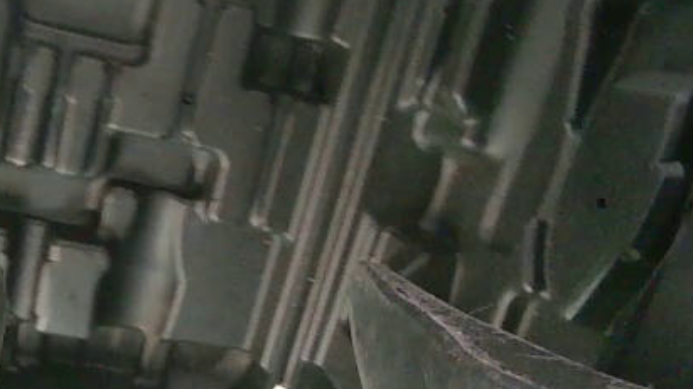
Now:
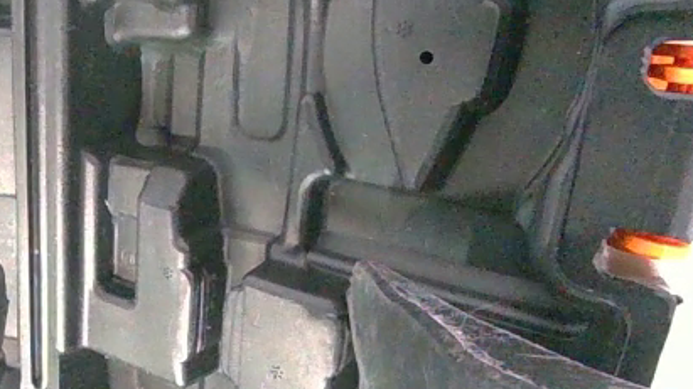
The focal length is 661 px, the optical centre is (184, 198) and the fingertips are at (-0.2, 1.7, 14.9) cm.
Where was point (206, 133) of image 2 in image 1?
[463, 233]
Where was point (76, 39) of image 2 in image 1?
[386, 129]
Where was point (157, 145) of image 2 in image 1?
[431, 232]
